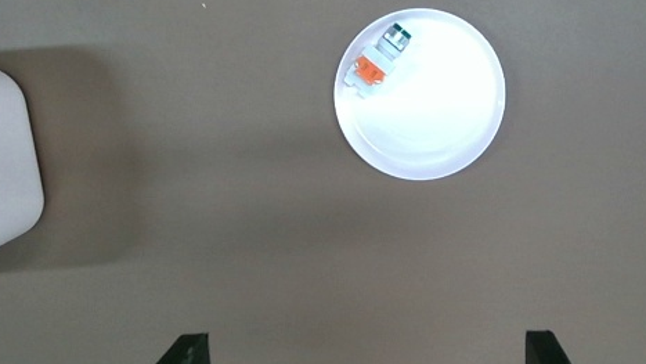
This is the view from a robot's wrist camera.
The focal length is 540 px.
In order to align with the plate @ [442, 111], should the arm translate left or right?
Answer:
right
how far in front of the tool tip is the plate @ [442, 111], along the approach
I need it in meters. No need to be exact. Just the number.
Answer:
0.44
